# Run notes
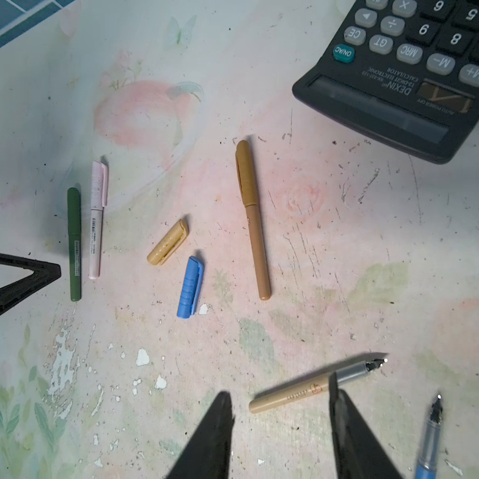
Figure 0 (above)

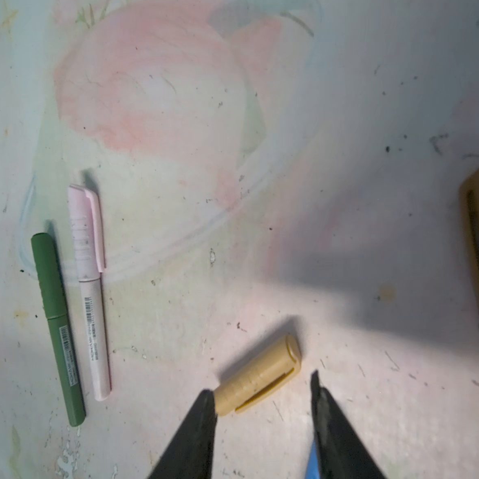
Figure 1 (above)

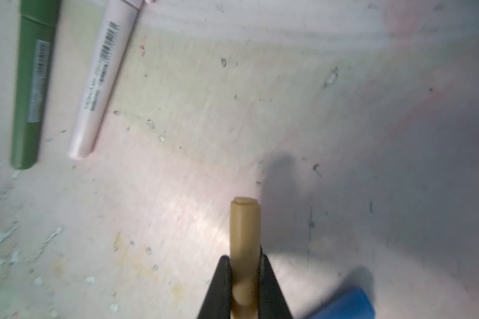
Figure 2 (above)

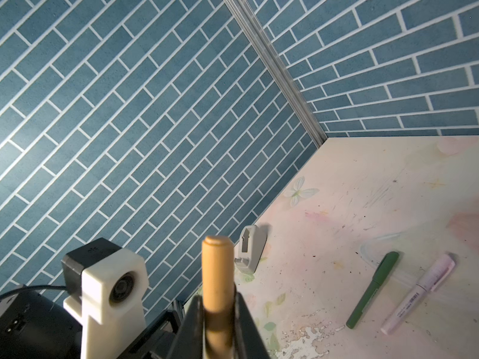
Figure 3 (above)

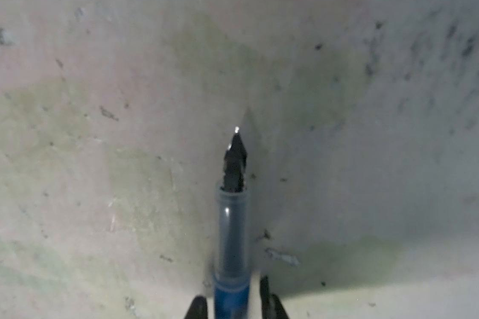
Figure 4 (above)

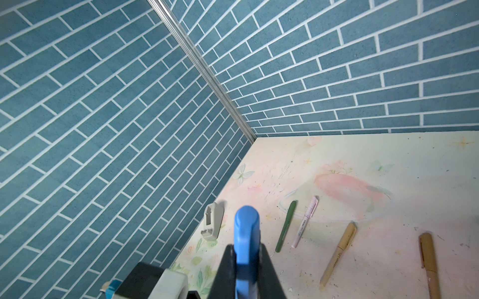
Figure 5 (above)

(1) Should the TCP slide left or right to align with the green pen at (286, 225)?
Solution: right
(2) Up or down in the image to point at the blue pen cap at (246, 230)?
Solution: up
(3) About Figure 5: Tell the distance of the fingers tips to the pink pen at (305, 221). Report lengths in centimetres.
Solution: 39.8
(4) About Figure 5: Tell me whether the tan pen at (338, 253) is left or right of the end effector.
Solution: right
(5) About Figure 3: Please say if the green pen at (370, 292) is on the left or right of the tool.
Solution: right
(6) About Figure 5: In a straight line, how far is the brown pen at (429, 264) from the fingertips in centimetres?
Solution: 37.3
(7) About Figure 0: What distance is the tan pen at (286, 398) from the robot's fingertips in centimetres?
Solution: 14.7
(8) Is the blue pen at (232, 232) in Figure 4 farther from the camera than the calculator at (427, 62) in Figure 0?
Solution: No
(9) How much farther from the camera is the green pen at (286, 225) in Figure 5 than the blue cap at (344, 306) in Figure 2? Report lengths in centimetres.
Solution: 37.0
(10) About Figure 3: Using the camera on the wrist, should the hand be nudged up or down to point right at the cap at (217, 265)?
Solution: up
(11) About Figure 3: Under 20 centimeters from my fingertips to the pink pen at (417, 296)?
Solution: No
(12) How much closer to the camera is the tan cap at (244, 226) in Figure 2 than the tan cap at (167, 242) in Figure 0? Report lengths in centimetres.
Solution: 20.9
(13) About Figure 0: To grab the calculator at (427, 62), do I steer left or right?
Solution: right
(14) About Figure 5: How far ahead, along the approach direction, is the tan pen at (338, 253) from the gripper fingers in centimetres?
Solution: 16.9
